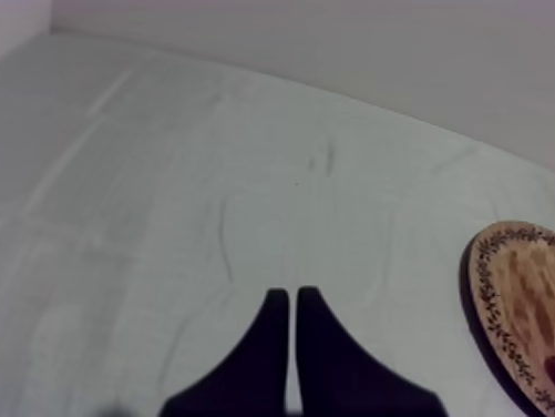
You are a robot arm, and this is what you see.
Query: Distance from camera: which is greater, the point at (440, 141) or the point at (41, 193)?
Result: The point at (440, 141), it's more distant.
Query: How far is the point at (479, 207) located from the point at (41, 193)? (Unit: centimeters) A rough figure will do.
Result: Close to 52 cm.
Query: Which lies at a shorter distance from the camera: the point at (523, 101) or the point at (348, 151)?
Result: The point at (348, 151).
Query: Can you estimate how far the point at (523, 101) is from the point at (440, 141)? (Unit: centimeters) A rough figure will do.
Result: 18 cm or so.
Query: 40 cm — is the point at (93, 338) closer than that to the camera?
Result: Yes
